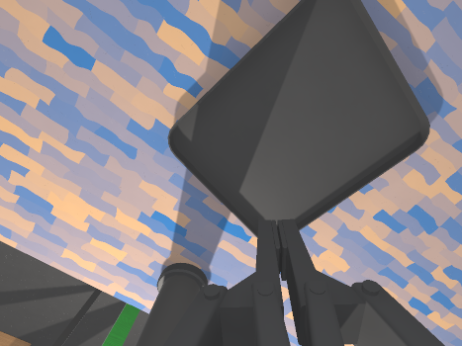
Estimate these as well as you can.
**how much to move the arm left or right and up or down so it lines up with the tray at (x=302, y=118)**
That's 0.061 metres right and 0.016 metres up.

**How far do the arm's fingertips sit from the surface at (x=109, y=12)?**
0.359 metres from the fingertips.

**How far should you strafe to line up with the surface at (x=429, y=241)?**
Something like 0.299 metres right.

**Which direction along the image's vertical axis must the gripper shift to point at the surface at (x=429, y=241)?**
It has to go down to point at the surface at (x=429, y=241).

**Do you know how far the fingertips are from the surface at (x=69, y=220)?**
roughly 0.448 metres

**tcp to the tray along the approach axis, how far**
Close to 0.266 metres.

